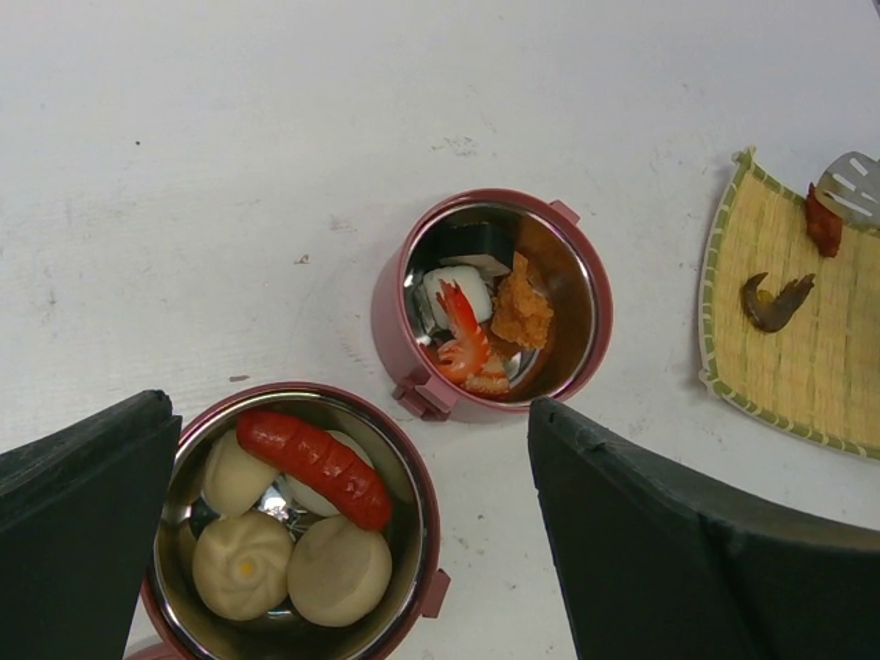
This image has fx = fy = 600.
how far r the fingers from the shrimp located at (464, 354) 248 mm
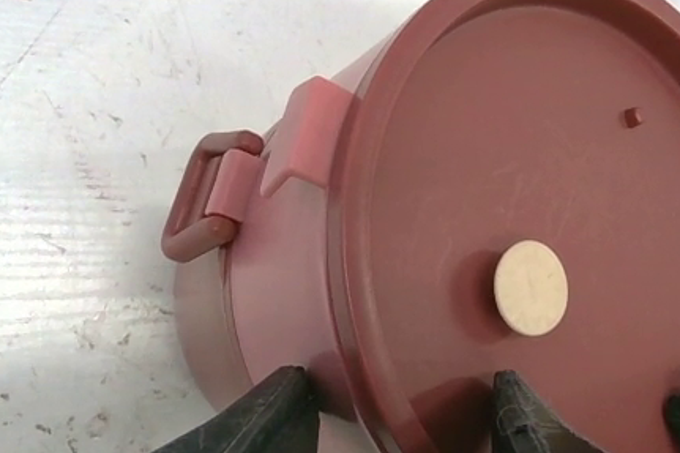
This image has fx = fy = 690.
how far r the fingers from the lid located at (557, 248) 49 mm
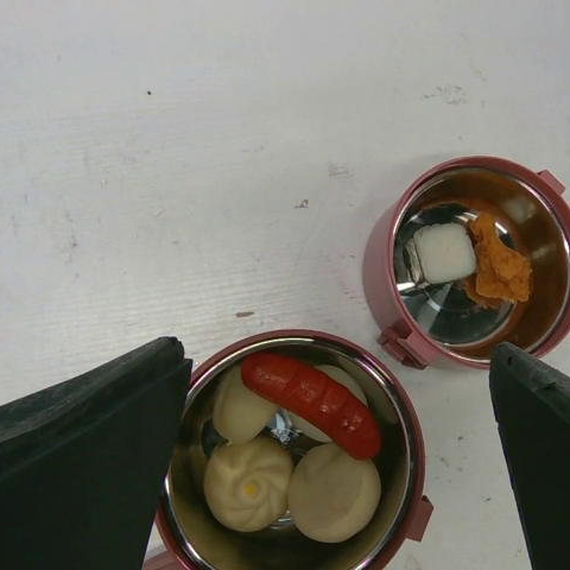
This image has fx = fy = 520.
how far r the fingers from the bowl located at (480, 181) 257 mm
